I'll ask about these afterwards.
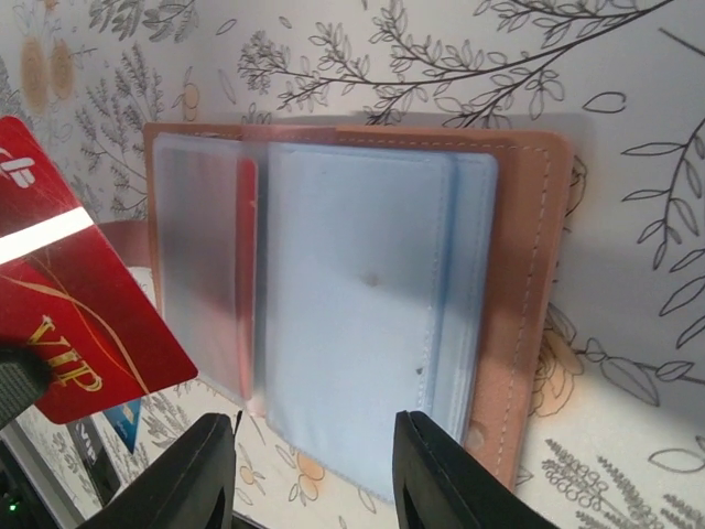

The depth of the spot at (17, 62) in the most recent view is 270 millimeters.
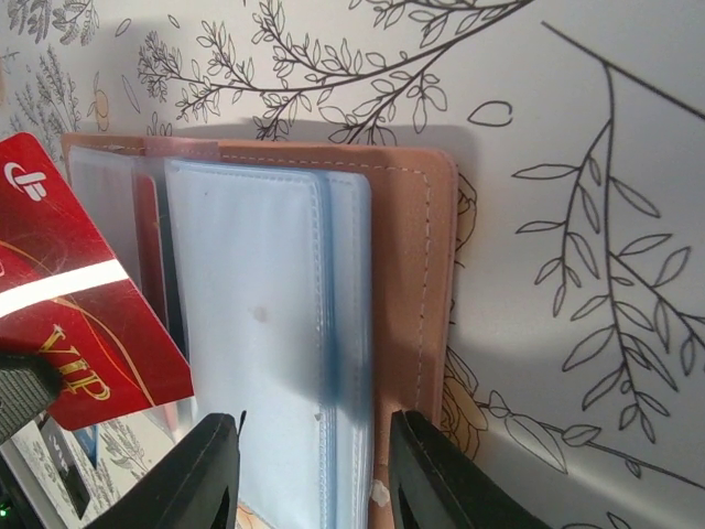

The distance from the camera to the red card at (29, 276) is 120 millimeters.
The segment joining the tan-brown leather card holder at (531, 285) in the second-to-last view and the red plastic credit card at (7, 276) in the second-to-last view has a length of 129 millimeters.
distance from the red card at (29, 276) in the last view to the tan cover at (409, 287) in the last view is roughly 103 millimeters
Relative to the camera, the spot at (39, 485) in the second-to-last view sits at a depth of 406 millimeters.
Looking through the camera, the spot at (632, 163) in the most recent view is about 66 millimeters away.
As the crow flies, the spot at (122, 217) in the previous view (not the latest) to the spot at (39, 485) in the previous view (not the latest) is 342 millimeters.
